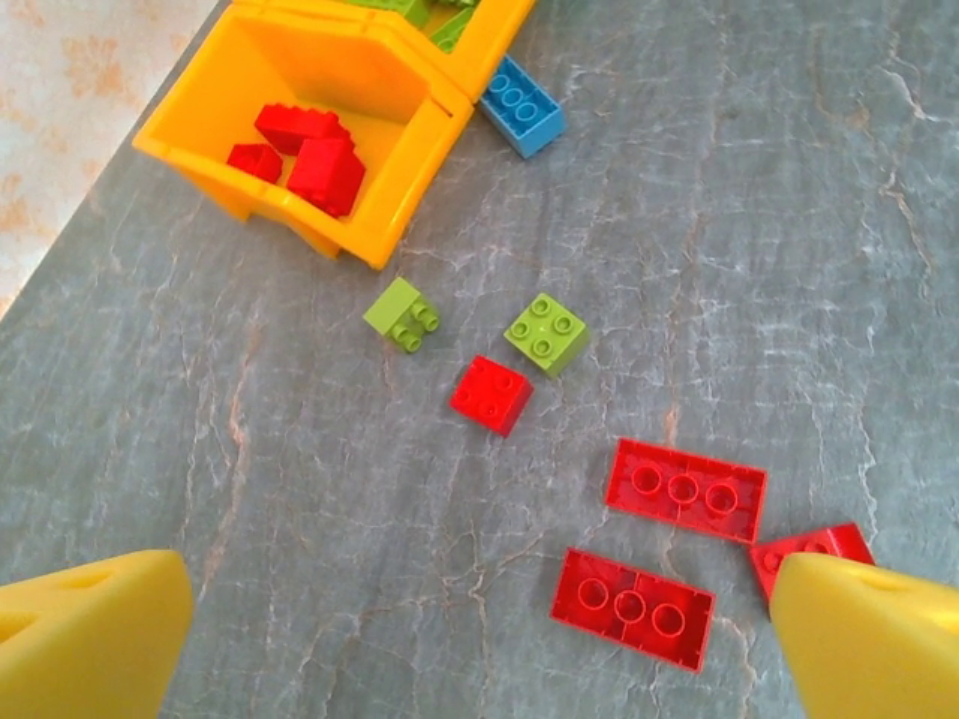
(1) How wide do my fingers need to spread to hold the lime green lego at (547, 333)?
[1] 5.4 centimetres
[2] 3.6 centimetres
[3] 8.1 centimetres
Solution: 2
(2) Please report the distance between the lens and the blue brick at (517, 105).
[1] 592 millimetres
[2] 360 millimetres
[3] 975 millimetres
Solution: 2
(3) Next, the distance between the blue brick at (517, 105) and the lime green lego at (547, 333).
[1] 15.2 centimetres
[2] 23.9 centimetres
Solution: 1
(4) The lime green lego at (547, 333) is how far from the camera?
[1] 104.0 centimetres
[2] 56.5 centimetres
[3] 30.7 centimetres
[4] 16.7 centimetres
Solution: 3
